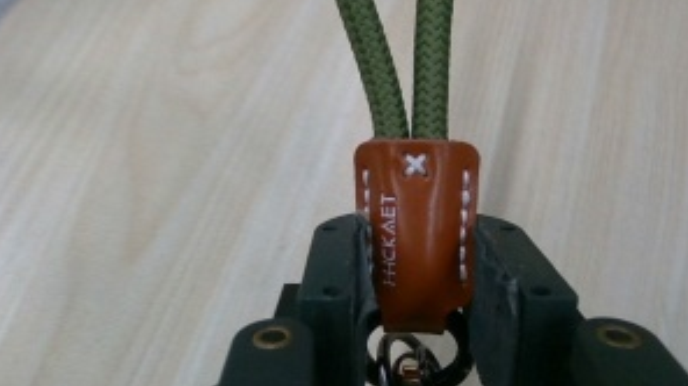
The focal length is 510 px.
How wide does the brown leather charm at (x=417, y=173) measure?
Approximately 2.1 cm.
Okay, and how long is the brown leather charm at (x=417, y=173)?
Approximately 3.8 cm.
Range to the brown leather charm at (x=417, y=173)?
Approximately 9.8 cm.
